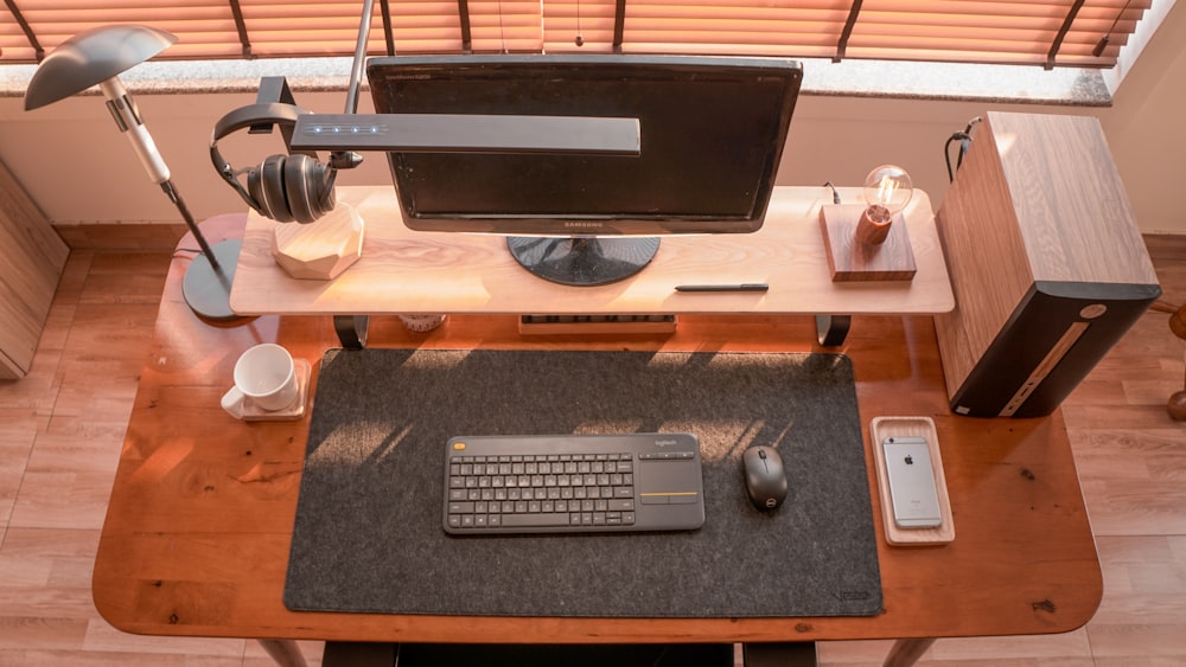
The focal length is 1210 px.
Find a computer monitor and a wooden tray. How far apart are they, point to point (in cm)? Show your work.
Computer monitor: at (594, 193), depth ≈ 163.3 cm
Wooden tray: at (884, 481), depth ≈ 168.4 cm
Gap in the image plane ≈ 56.2 cm
Depth gap = 168.4 - 163.3 = 5.1 cm
Distance = √(gap in the image plane² + depth gap²) = √(56.2² + 5.1²) = 56.4 cm
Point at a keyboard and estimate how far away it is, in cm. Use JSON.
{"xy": [572, 483], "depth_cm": 166.9}
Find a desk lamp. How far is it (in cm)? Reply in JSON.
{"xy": [103, 72], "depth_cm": 149.6}
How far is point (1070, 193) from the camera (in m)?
1.59
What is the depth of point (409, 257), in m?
1.74
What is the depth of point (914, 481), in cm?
168.2
